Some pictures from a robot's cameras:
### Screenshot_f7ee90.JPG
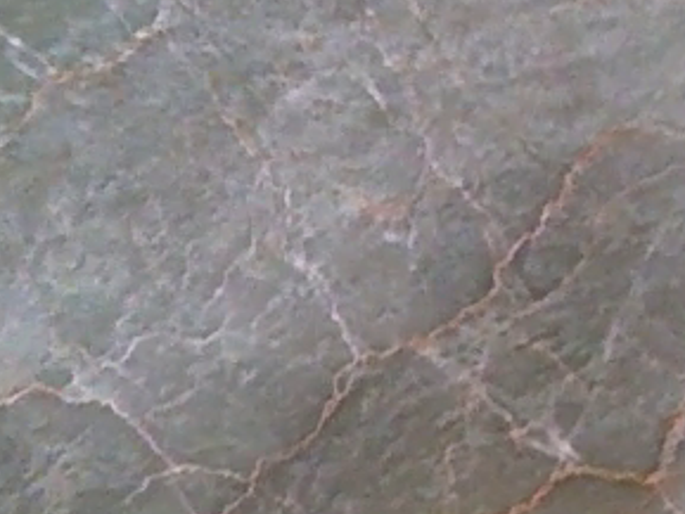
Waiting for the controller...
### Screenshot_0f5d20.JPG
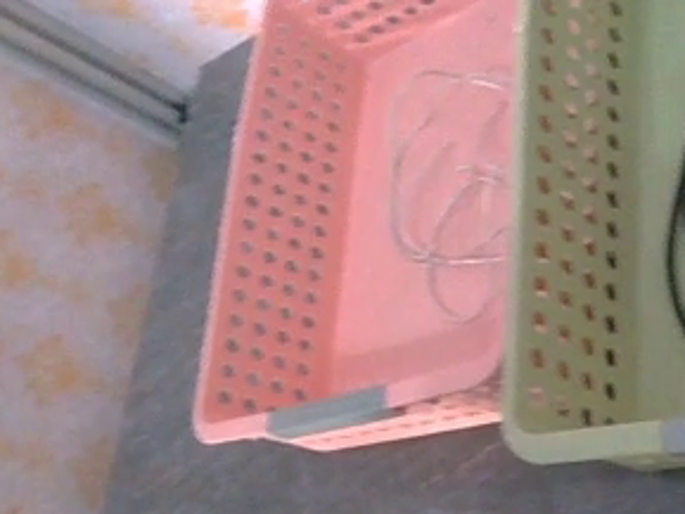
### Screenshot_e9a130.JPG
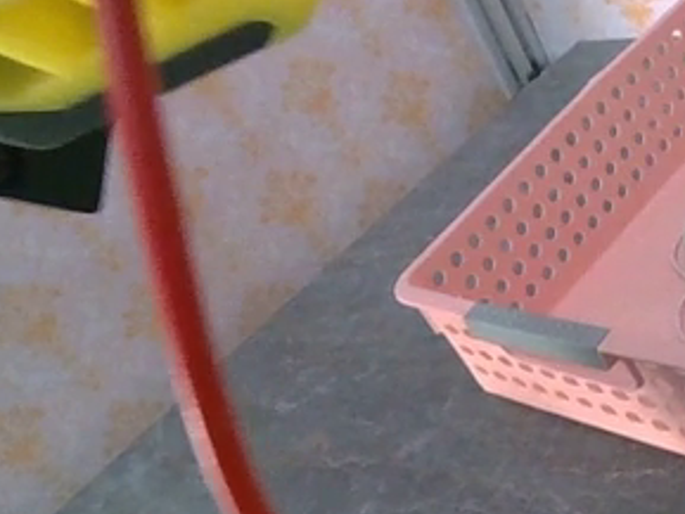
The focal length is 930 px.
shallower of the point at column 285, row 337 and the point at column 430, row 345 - The point at column 430, row 345
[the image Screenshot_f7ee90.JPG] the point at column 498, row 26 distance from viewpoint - 0.089m
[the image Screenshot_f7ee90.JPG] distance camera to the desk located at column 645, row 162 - 0.086m
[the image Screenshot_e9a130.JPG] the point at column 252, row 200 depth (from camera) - 0.776m
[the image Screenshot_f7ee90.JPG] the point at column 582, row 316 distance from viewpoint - 0.087m
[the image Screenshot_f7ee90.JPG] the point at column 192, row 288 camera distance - 0.096m
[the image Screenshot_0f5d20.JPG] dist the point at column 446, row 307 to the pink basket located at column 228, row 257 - 0.125m
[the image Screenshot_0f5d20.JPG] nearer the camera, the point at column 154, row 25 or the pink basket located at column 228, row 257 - The pink basket located at column 228, row 257
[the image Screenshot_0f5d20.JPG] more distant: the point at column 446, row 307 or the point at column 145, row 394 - The point at column 145, row 394
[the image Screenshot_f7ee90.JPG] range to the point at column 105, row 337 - 0.098m
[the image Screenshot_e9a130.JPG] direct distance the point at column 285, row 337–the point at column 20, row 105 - 0.579m
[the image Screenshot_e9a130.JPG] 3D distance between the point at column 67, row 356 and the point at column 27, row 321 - 0.039m
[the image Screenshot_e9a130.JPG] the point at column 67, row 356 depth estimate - 0.718m
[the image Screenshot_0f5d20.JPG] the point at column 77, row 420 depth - 0.789m
